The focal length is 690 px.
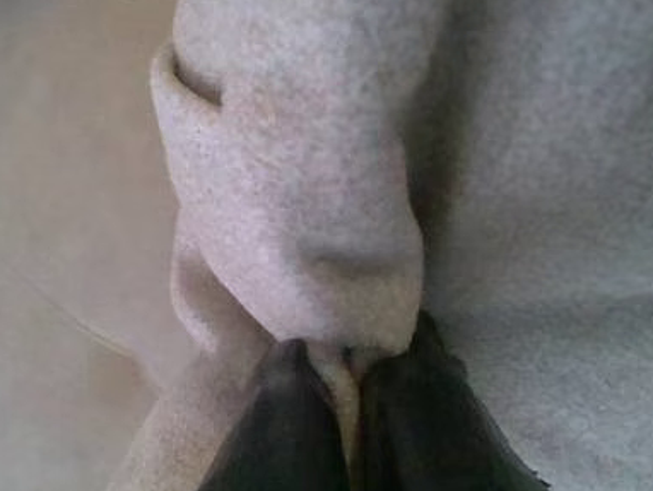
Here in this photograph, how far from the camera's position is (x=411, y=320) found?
0.077 metres

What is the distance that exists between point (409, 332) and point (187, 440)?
0.143 feet

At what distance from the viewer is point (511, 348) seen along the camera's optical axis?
8.9 cm

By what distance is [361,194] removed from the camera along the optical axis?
0.233ft

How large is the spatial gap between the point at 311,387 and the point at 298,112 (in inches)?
1.11

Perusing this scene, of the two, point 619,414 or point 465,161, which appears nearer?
point 465,161

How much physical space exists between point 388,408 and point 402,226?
19mm

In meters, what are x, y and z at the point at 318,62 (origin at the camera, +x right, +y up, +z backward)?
(-0.001, 0.016, -0.062)

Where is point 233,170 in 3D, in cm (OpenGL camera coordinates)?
(-1.0, 0.8, -7.0)

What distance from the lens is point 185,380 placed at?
0.339ft

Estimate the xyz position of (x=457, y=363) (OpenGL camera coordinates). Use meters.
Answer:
(0.014, -0.013, -0.075)

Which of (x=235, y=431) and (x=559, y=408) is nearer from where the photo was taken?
(x=235, y=431)

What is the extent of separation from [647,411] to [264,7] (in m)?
0.074

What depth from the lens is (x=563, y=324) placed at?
86mm

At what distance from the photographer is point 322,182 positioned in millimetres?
69

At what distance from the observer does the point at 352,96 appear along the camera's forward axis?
0.064m

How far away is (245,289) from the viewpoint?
0.082 meters

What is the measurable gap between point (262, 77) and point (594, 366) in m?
0.057

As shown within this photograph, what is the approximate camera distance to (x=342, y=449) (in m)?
0.070
